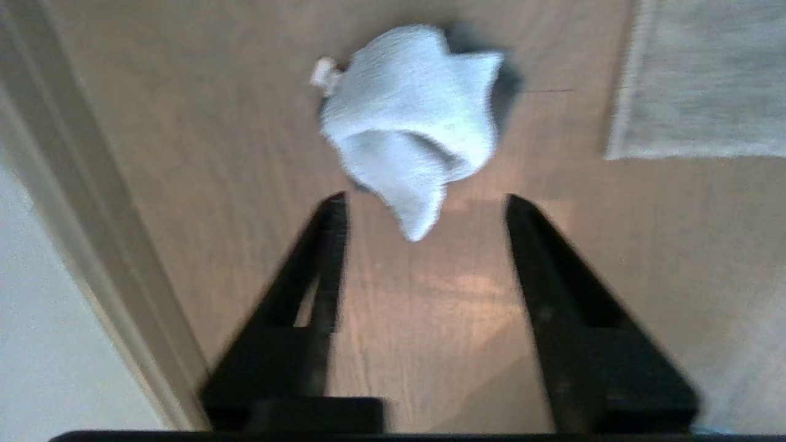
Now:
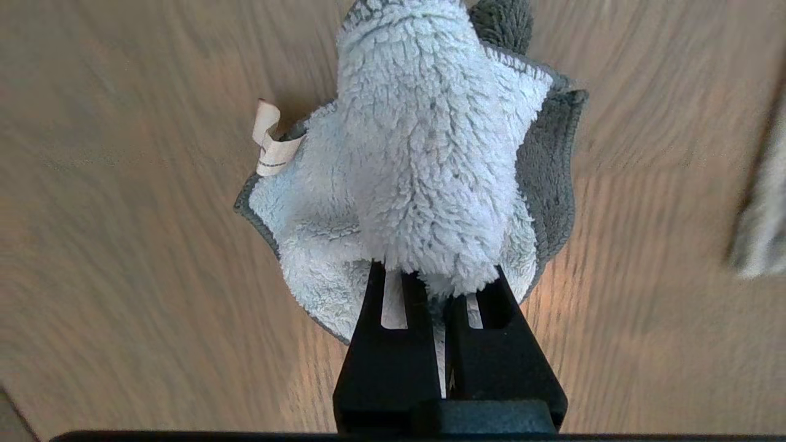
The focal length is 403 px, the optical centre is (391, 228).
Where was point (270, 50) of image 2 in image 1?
[335, 9]
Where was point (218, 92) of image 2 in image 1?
[303, 33]
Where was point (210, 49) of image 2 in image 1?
[301, 7]
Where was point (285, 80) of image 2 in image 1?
[342, 28]
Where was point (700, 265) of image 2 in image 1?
[586, 154]
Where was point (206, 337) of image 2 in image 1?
[279, 193]
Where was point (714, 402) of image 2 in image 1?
[599, 250]
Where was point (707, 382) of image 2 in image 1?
[594, 236]
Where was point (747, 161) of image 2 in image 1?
[609, 87]
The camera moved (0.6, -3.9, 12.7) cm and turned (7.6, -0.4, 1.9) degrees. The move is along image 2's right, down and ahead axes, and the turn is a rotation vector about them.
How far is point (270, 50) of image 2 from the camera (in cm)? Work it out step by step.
Same point in image 1: (335, 9)
Lens distortion: small
With the camera's turn undone = (335, 9) rotated by (-7.6, 0.4, -1.9) degrees = (335, 76)
Disparity in x = 335 − 270 = 65 px
Pixels from centre = 335 − 391 = -56 px
Depth = (focal length × move right − pixels from centre × move ahead) / disparity = (403 × 0.6 − (-56) × 12.7) / 65 = (241.8 − (-711.2)) / 65 = 953 / 65 = 14.7 cm
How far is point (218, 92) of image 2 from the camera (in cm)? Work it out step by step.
Same point in image 1: (303, 33)
Lens distortion: small
With the camera's turn undone = (303, 33) rotated by (-7.6, 0.4, -1.9) degrees = (305, 98)
Disparity in x = 305 − 218 = 87 px
Pixels from centre = 305 − 391 = -86 px
Depth = (focal length × move right − pixels from centre × move ahead) / disparity = (403 × 0.6 − (-86) × 12.7) / 87 = (241.8 − (-1092.2)) / 87 = 1334 / 87 = 15.3 cm
